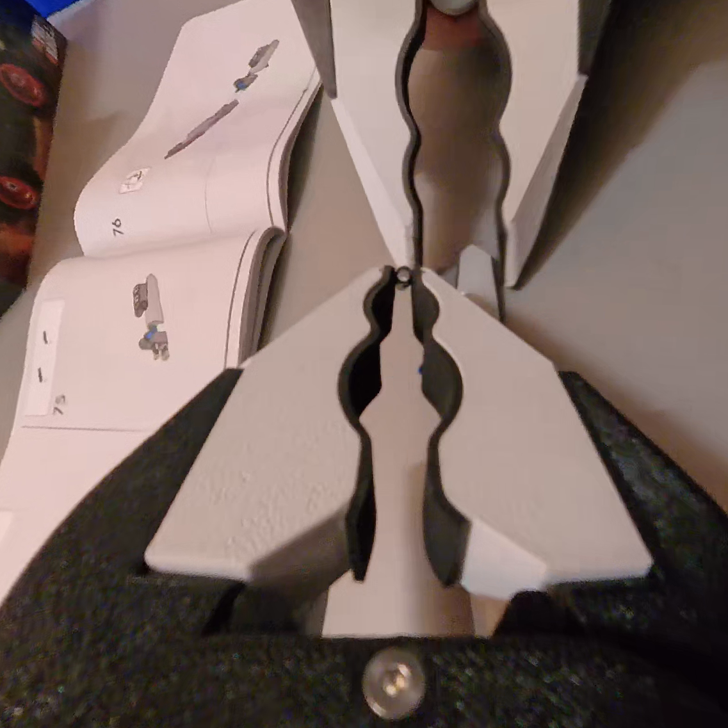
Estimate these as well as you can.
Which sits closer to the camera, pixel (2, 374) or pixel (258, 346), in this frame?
Looks like pixel (258, 346).

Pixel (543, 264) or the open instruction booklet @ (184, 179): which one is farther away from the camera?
The open instruction booklet @ (184, 179) is the more distant one.

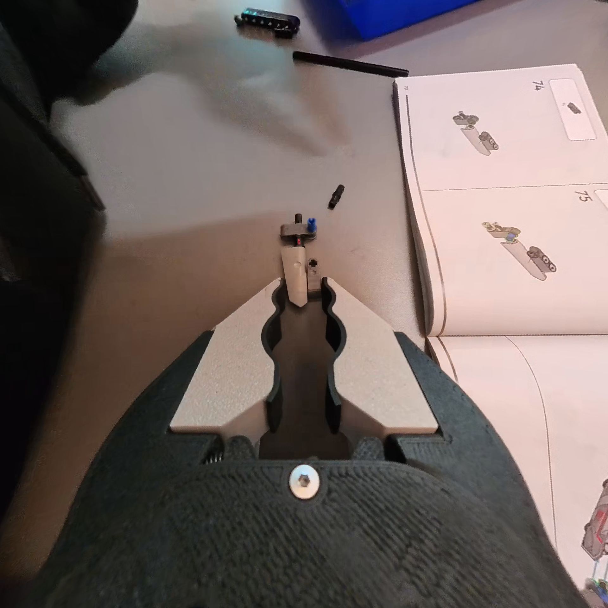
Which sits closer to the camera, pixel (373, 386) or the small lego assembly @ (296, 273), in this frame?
Looks like pixel (373, 386).

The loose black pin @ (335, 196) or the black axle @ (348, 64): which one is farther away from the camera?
The black axle is the more distant one.

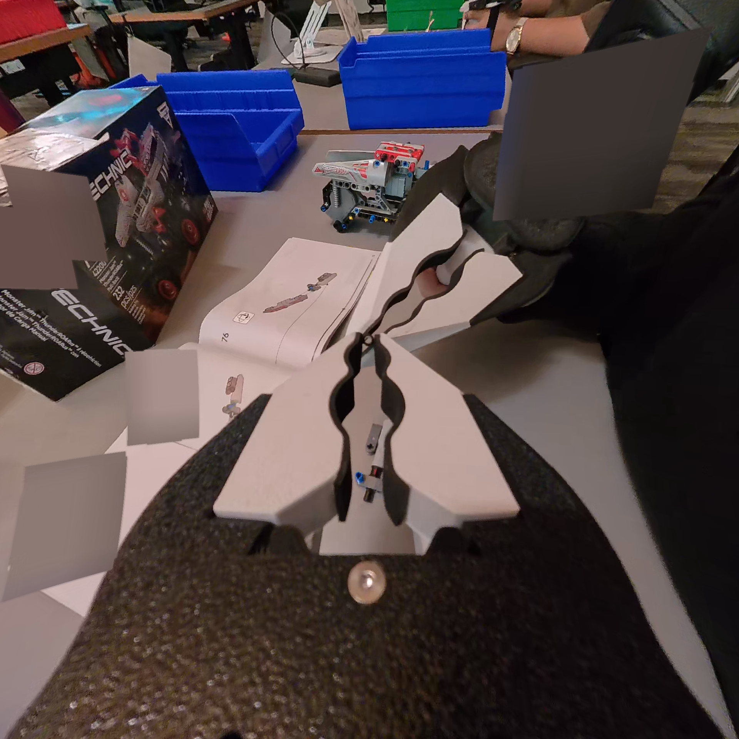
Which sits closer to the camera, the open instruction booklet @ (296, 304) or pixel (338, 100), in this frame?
Looks like the open instruction booklet @ (296, 304).

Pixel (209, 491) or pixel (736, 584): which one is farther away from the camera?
Pixel (736, 584) is the more distant one.

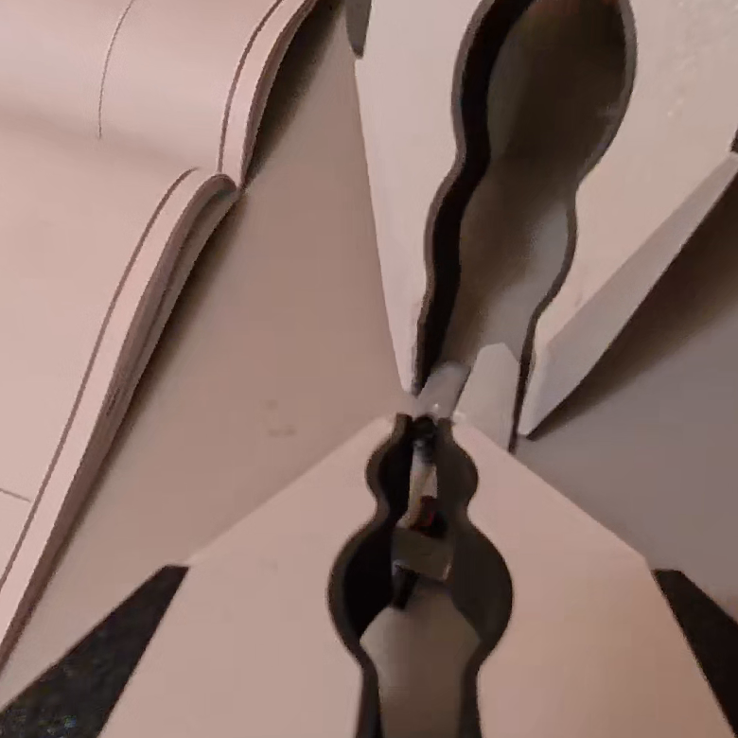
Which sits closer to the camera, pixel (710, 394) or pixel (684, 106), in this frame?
Looks like pixel (684, 106).

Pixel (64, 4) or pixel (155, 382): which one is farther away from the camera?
Pixel (64, 4) is the more distant one.

